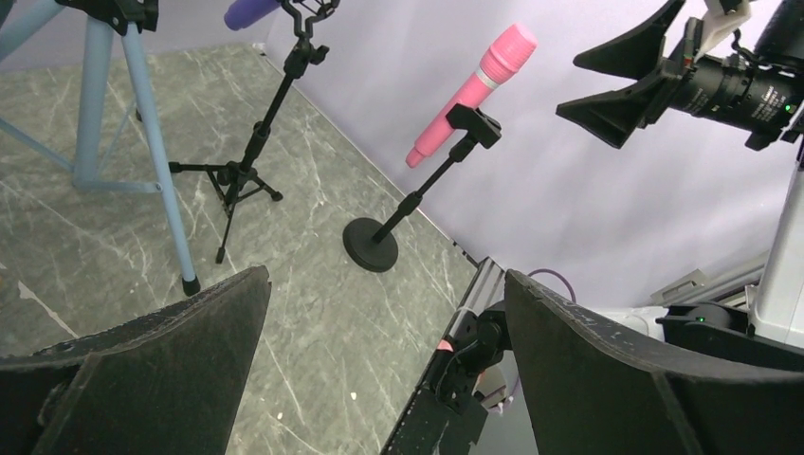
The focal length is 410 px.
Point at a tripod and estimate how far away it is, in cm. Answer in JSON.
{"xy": [232, 174], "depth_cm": 54.2}
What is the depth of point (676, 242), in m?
0.760
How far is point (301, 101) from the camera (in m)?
0.874
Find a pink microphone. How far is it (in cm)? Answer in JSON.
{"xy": [512, 47], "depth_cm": 46.2}
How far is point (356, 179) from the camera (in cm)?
83.1
